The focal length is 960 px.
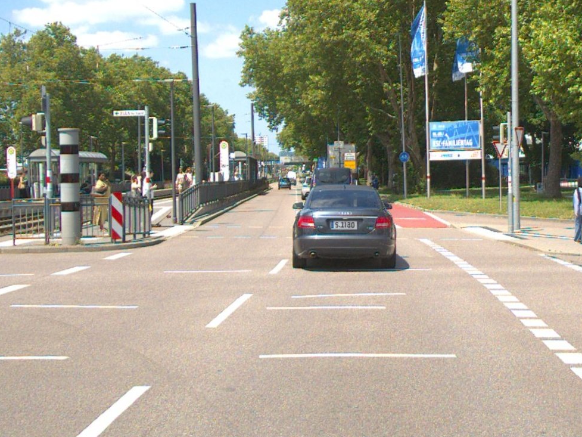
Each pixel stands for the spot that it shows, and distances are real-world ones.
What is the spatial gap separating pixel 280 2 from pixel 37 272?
168ft

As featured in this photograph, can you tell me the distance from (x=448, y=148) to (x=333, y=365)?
4796 centimetres

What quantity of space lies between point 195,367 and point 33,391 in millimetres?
1371

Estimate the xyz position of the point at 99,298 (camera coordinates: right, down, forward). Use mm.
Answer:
(-2438, 963, 12658)

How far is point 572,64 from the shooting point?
1459 inches

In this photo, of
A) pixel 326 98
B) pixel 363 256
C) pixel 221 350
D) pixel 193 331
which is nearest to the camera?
pixel 221 350

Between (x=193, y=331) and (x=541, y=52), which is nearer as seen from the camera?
(x=193, y=331)

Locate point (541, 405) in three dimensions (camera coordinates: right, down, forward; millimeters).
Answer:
(1673, 1194, 6352)

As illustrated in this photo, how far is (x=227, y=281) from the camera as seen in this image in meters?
14.7

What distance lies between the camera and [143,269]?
54.8ft

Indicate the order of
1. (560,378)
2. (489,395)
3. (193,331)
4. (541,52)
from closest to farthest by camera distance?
1. (489,395)
2. (560,378)
3. (193,331)
4. (541,52)

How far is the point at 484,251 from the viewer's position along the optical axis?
20562 millimetres

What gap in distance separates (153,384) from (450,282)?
7.75m

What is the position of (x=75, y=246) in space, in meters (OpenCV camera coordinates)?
(-4.60, 0.56, 21.30)

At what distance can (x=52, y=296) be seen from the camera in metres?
12.9

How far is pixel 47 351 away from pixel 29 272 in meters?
7.68

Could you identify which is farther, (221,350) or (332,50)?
(332,50)

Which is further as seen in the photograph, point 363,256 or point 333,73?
point 333,73

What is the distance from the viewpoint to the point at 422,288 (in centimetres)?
1344

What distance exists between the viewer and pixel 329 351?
8550 millimetres

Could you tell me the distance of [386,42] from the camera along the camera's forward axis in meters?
66.5

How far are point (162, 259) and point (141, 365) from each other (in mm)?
10652

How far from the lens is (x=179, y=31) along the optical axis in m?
43.6
